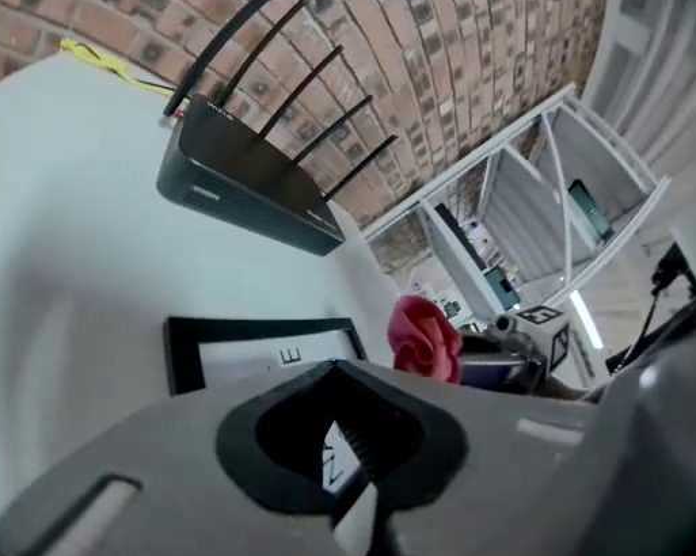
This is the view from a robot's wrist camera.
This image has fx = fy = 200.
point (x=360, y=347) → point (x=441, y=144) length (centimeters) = 73.4
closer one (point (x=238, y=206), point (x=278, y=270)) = point (x=238, y=206)
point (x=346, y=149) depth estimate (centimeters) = 48.6
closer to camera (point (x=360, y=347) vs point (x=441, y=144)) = point (x=360, y=347)
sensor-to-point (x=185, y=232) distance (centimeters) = 12.9
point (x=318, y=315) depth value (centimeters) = 22.9
